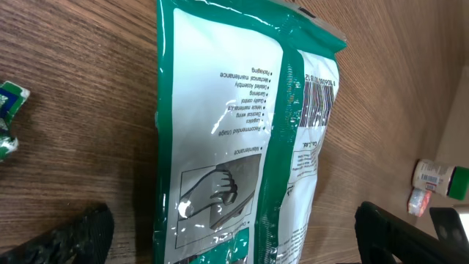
As the gripper's camera sees it, which way, up or down, to aim at the green packet @ (248, 70)?
up
Forward gap along the gripper's pointing direction between gripper tips and the green packet @ (248, 70)? In centimetres, please. No need to be exact.
4
